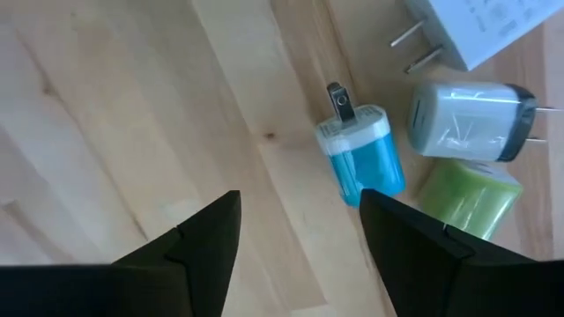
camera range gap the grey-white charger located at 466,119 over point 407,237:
30 mm.
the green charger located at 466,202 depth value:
121 mm.
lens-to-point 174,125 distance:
149 mm.
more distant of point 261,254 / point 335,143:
Point 261,254.
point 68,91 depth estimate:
148 mm.
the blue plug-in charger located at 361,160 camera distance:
114 mm.
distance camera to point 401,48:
122 mm.
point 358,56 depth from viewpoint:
125 mm.
